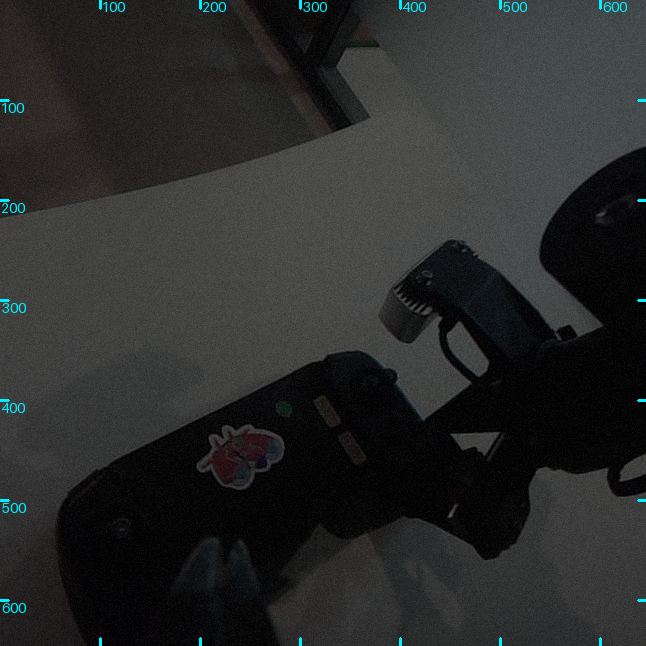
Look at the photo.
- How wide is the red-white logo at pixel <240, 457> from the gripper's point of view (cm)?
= 3.7
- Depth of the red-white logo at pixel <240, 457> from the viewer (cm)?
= 33.2
